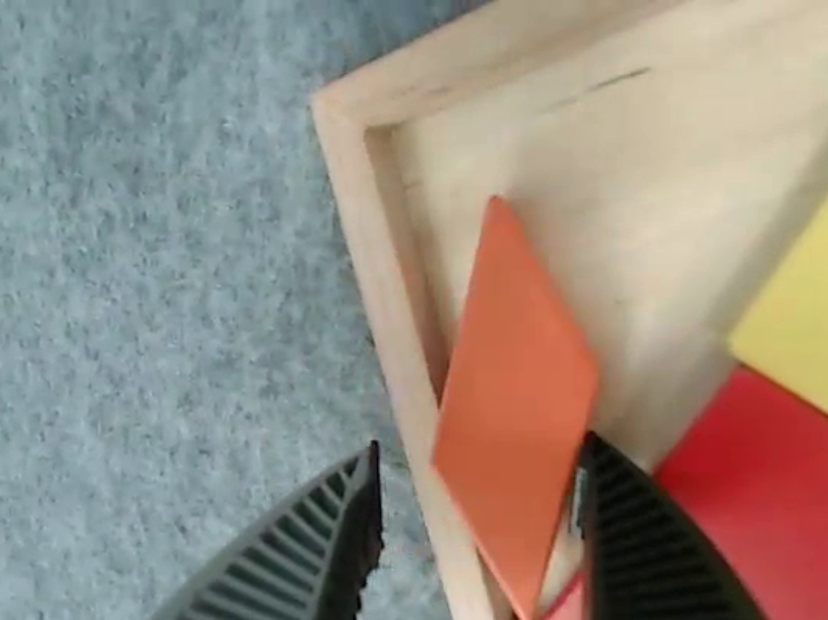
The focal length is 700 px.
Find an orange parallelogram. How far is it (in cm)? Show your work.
Position in the image: (515, 403)
Endpoints: (440, 405), (589, 420)
Size in the image = √((589 − 440)² + (420 − 405)²) = 150 px
Physical size ≈ 2.9 cm
Depth = focal length × physical size / size in the image = 700 × 2.9 / 150 = 13.5 cm
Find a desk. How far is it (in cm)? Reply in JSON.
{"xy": [110, 310], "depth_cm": 20.1}
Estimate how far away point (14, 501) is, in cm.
25.3
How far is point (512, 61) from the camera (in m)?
0.126
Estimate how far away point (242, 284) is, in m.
0.176
